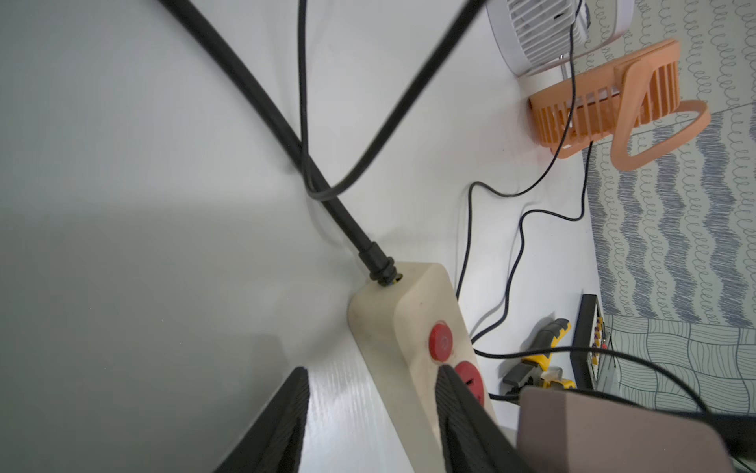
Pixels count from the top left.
Vertical direction from the tool axis to the orange desk fan in wrist view:
up
TCP to the orange desk fan along tool axis (mm):
218
the orange desk fan lateral side relative to the gripper:
right
